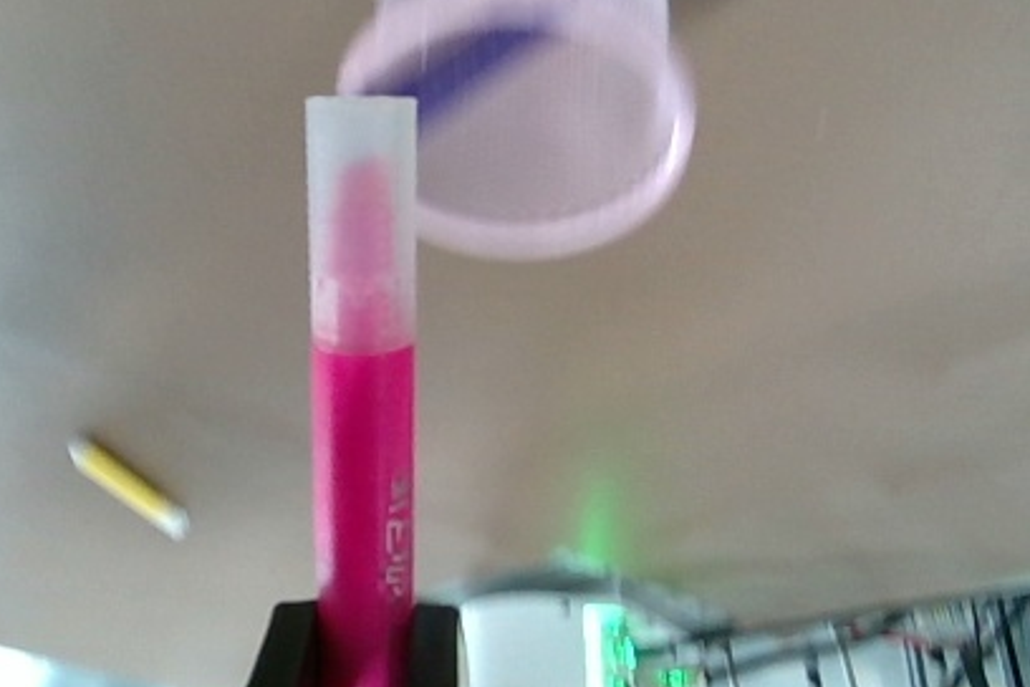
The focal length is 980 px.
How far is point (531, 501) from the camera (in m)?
0.68
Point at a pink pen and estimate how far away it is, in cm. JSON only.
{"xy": [359, 135], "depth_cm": 12.8}
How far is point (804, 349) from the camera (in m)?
0.49
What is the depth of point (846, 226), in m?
0.41
